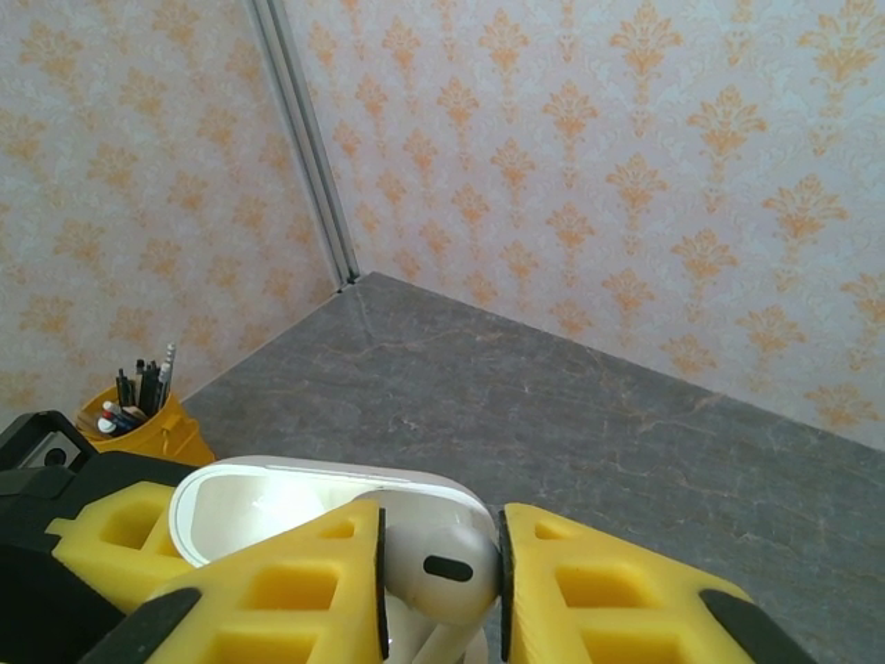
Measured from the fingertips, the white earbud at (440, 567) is 0.8 centimeters away.
